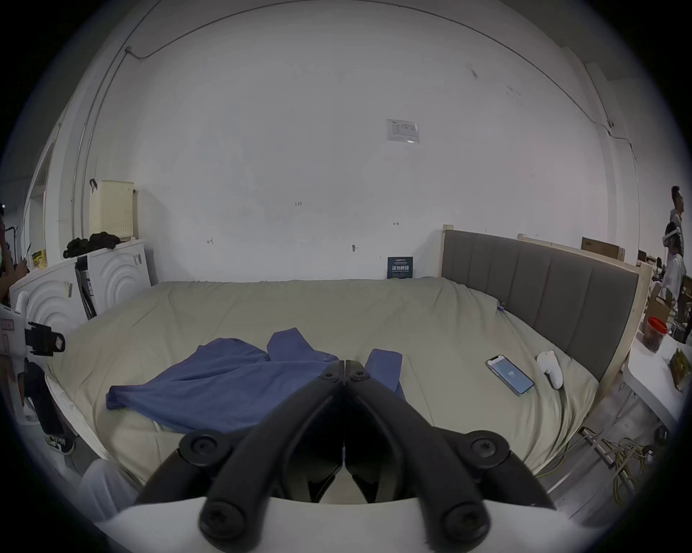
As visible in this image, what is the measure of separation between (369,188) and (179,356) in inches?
48.88

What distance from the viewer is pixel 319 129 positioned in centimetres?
105.2

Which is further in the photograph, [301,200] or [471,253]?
[301,200]

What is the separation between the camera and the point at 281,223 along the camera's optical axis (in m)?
1.195

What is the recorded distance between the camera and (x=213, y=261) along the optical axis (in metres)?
1.219

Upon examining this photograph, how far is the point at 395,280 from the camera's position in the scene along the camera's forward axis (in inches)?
47.03

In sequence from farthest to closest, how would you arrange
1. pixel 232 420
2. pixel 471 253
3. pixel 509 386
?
pixel 471 253
pixel 509 386
pixel 232 420

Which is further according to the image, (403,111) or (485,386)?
(403,111)

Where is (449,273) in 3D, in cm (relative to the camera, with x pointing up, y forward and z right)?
(2.1, 111.0, 61.2)

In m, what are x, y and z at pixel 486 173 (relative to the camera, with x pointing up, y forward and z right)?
(0.770, 1.165, 1.047)

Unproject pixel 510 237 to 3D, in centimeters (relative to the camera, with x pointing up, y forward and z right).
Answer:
(32.4, 130.9, 134.8)

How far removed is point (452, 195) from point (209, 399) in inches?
61.92

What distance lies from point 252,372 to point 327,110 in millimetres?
1415

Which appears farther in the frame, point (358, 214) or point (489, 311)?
point (358, 214)

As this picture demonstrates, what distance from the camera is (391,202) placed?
120.4cm

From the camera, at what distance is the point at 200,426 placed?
0.786 feet

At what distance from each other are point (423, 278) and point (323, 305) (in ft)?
2.322

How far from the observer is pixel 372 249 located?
4.189 feet

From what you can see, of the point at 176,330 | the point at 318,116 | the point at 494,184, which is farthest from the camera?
the point at 494,184

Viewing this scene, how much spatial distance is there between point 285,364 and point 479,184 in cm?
159.9

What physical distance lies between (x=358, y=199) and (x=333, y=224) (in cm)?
21.3

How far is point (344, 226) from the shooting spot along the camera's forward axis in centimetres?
122.9

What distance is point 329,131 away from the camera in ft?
3.479
